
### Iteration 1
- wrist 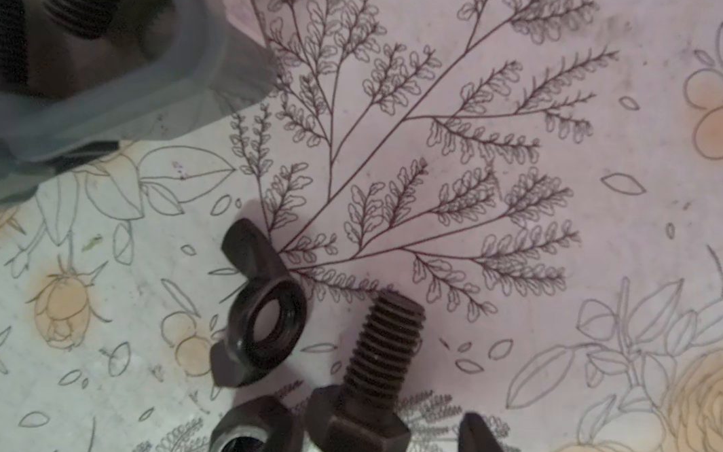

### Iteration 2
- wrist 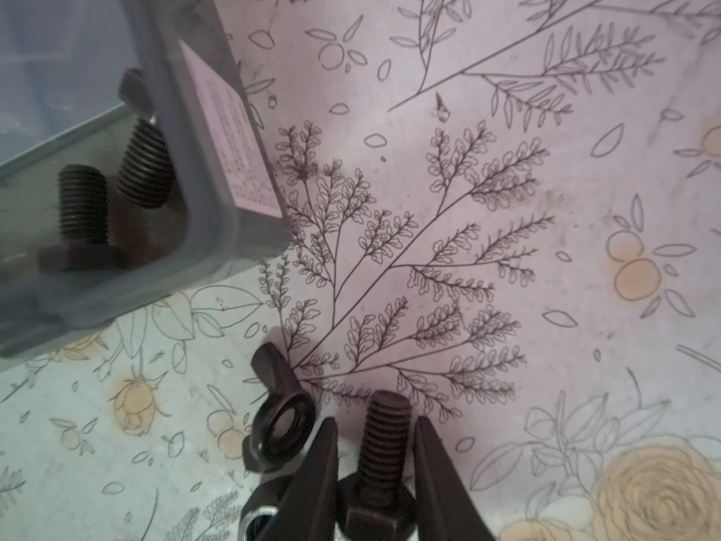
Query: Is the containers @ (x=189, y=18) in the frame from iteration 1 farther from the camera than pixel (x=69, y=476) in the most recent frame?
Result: No
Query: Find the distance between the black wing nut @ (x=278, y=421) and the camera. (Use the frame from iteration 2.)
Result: Around 93 mm

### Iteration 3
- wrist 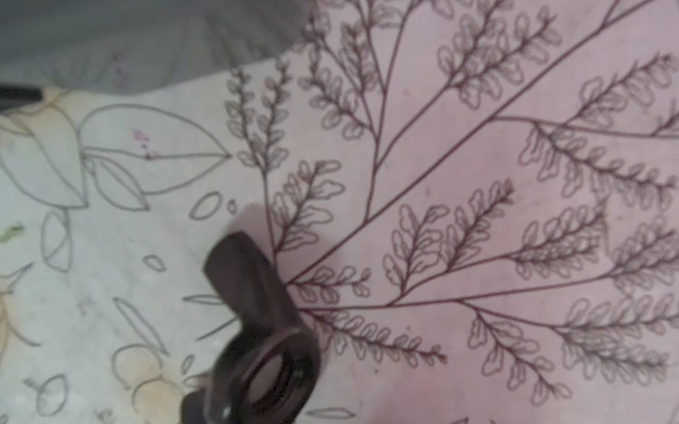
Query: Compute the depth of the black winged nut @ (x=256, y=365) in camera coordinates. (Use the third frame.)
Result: Around 75 mm
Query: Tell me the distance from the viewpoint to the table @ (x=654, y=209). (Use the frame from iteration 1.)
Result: Around 105 mm

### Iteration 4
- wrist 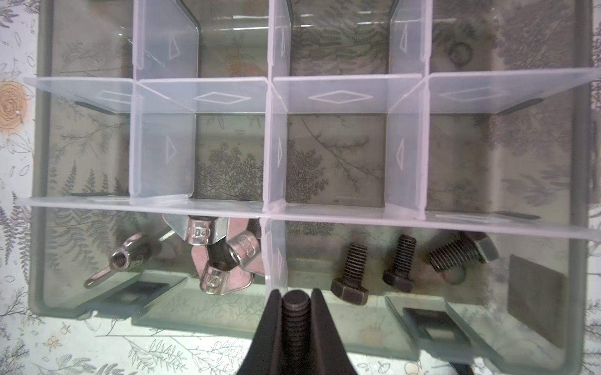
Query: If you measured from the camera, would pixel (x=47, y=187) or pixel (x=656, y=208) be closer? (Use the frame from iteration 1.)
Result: Pixel (x=656, y=208)
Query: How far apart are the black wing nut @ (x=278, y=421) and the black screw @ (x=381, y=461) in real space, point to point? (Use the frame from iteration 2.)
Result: Around 32 mm

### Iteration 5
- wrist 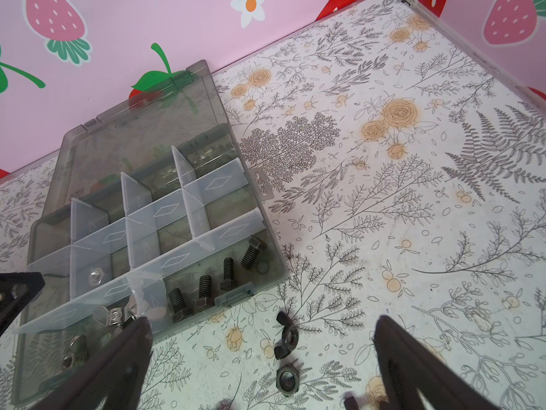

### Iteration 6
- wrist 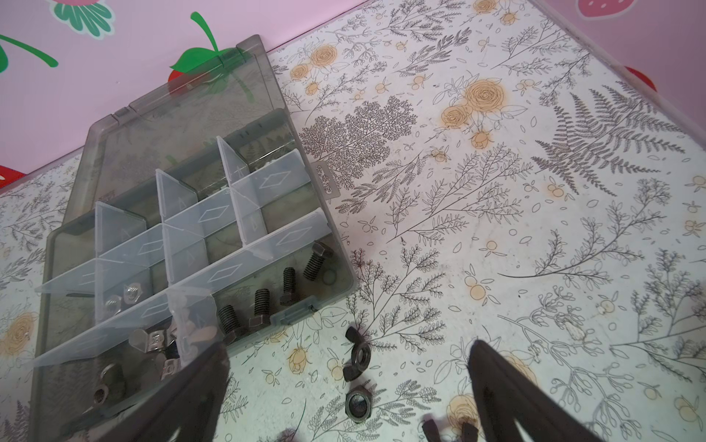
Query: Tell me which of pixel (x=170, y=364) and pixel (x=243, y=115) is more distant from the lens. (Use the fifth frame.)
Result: Pixel (x=243, y=115)
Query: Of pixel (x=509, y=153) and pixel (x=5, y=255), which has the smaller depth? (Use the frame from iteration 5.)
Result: Pixel (x=509, y=153)
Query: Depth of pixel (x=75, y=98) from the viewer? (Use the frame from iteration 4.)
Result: Around 141 mm
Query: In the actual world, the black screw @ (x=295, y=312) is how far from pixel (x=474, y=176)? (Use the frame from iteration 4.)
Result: Around 148 mm
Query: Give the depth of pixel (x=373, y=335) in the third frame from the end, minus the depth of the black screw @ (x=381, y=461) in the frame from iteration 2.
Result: 28 mm
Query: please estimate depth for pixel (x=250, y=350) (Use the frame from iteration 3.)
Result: Around 75 mm
